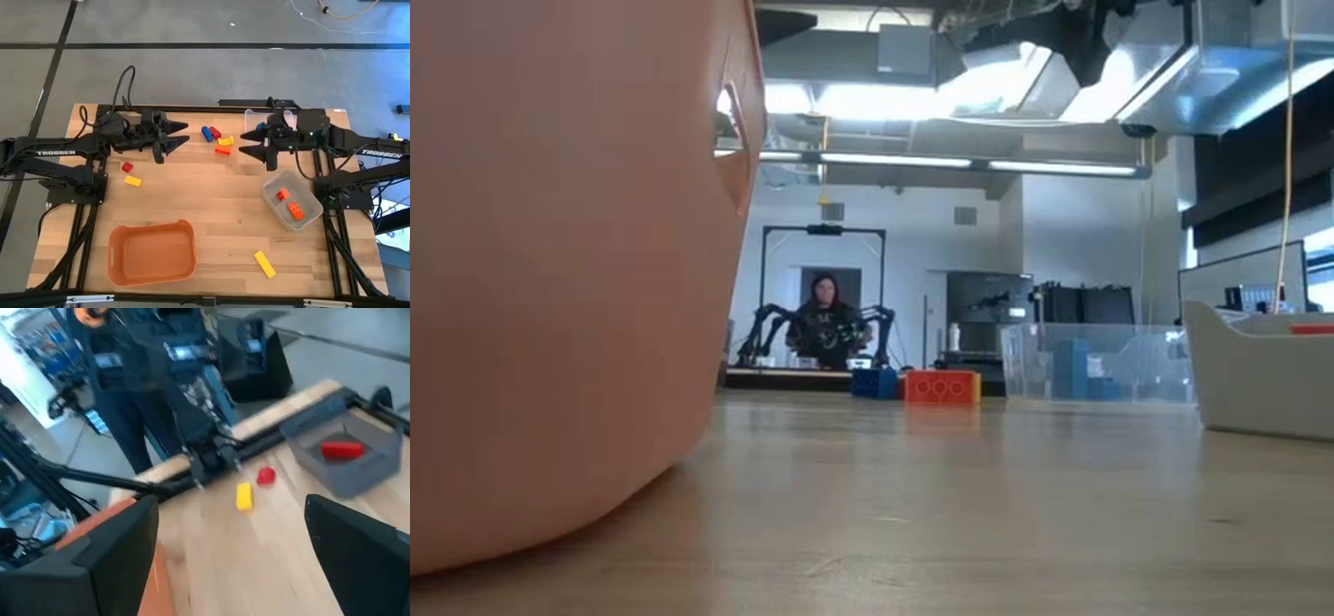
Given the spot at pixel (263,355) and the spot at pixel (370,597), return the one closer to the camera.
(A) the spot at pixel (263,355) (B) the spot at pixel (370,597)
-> B
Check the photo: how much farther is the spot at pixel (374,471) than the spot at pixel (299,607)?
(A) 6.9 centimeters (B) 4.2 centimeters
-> A
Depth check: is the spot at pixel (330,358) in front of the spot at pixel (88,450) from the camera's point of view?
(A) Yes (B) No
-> A
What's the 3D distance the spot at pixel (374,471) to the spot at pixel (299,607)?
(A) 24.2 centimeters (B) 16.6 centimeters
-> A
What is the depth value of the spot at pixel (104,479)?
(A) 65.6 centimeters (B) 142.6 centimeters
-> A
